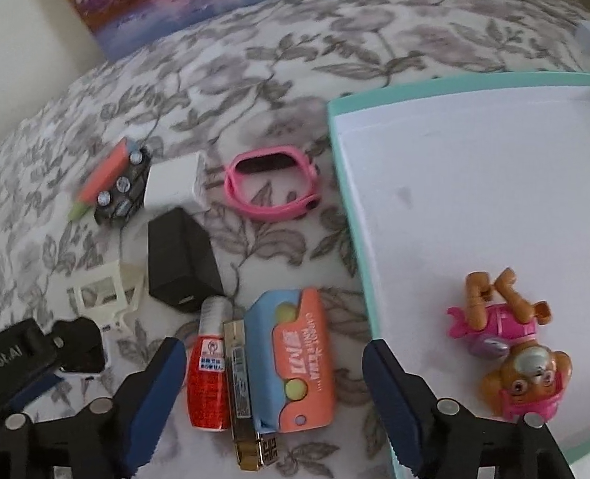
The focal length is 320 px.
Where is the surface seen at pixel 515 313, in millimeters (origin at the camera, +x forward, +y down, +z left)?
(115, 31, -99)

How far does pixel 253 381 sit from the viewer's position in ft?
0.444

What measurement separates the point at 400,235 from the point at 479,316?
64mm

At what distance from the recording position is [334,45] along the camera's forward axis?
0.836ft

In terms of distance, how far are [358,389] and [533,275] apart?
11.6 cm

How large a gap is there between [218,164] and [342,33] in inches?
7.18

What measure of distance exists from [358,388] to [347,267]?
66 millimetres

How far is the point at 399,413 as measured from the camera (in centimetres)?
7.3

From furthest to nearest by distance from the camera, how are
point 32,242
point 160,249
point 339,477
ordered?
point 32,242, point 160,249, point 339,477

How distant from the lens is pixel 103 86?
1.204ft

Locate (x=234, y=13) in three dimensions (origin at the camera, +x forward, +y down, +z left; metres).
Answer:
(0.341, -0.304, 0.073)

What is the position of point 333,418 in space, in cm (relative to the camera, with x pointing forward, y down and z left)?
(14.3, 9.1, -2.1)

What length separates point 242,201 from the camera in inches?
7.55

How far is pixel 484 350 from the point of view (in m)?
0.116

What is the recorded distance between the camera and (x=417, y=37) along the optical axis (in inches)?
9.28

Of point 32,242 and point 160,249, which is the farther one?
point 32,242

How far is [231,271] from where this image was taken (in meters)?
0.191

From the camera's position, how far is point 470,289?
0.425 feet

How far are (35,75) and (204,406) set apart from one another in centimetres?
70.0

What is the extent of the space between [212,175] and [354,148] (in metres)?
0.101

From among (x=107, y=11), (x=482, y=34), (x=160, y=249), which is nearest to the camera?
(x=160, y=249)

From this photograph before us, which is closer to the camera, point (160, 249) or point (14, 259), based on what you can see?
point (160, 249)

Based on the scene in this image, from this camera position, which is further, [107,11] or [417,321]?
[107,11]
